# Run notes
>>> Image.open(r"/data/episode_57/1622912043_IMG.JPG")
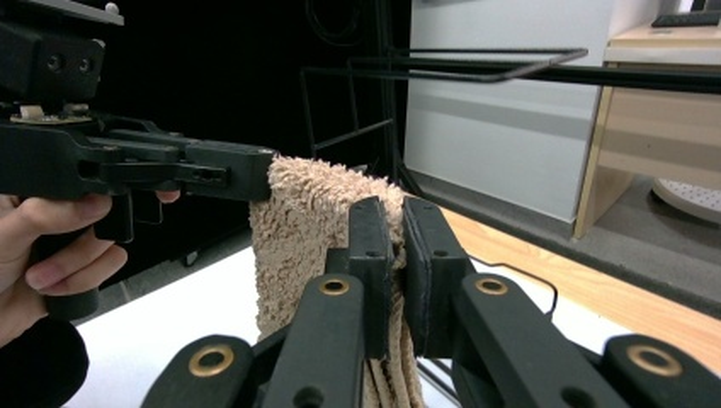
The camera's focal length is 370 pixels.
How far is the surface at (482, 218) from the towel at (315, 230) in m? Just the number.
1.59

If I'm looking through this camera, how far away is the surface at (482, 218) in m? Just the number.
1.64

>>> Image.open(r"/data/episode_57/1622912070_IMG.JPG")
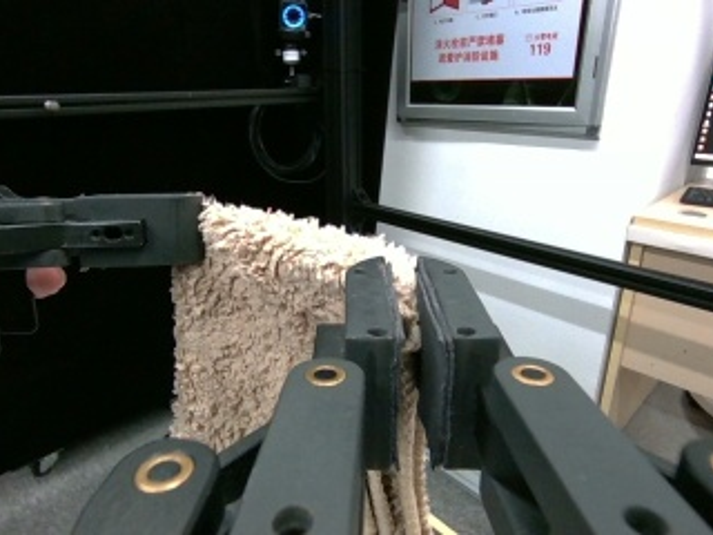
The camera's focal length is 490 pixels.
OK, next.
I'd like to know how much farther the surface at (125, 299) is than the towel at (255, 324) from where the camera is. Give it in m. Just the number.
1.18

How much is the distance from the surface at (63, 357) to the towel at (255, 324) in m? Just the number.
1.36

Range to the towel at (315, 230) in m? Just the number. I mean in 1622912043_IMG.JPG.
0.16

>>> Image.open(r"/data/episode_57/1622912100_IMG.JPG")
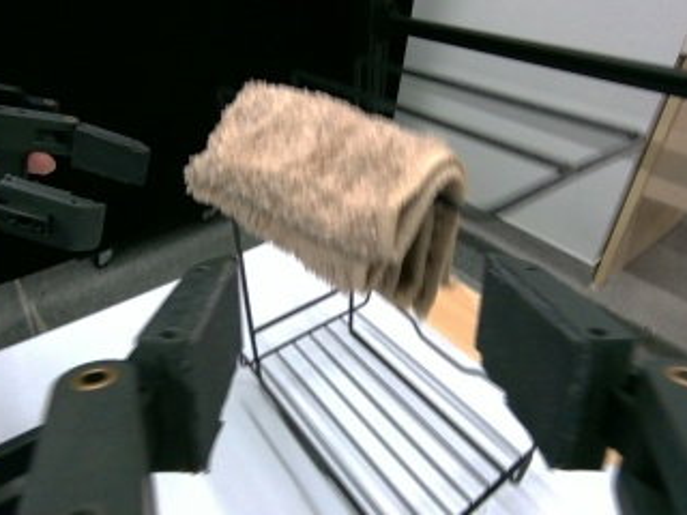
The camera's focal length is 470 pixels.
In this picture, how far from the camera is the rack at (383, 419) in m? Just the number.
0.39

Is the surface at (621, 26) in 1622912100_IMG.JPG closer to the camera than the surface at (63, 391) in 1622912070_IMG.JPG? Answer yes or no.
Yes

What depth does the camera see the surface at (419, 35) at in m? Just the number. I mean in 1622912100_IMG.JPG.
1.23

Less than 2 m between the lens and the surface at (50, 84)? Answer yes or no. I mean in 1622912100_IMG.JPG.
Yes

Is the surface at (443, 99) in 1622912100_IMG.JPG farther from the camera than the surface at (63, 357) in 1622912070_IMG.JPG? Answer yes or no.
Yes

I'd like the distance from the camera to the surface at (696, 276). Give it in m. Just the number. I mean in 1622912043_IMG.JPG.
1.22

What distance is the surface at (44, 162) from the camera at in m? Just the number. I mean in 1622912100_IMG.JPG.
0.27

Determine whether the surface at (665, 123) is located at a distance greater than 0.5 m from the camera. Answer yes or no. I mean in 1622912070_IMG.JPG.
Yes

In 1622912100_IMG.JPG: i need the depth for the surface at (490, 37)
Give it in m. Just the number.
1.08

